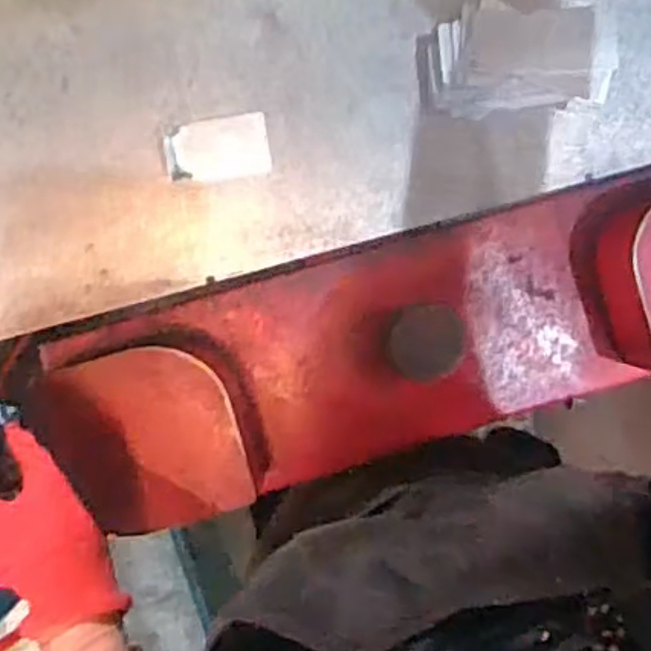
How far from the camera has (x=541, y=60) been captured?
504 mm

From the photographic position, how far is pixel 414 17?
0.530m

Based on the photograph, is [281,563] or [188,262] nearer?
[281,563]

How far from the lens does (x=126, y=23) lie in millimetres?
528

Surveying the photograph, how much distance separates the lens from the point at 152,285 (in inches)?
21.16

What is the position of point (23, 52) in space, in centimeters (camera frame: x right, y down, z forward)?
(-18.3, -16.7, 52.8)

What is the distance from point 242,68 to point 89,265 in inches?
6.08

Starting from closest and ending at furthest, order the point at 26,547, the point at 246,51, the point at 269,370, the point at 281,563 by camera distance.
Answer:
the point at 281,563 → the point at 26,547 → the point at 246,51 → the point at 269,370

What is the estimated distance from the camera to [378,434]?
0.653 meters

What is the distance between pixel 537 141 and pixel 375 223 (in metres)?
0.118

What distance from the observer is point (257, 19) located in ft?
1.719

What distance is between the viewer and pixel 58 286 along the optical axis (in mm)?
541

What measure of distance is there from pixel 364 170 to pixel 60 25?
20.6 cm

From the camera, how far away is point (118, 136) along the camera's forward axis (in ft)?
1.749

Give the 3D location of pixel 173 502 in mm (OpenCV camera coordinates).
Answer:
(-98, 114, 569)

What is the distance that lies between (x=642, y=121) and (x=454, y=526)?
33.0cm

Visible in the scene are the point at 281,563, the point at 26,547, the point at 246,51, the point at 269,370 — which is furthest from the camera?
the point at 269,370

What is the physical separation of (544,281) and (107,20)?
1.176 ft

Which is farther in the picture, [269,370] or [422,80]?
[269,370]

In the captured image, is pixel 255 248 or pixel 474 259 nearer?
pixel 255 248

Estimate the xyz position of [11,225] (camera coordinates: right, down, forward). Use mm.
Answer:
(-192, -62, 538)

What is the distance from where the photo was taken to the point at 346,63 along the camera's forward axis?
20.79 inches

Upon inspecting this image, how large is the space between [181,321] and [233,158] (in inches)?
5.77
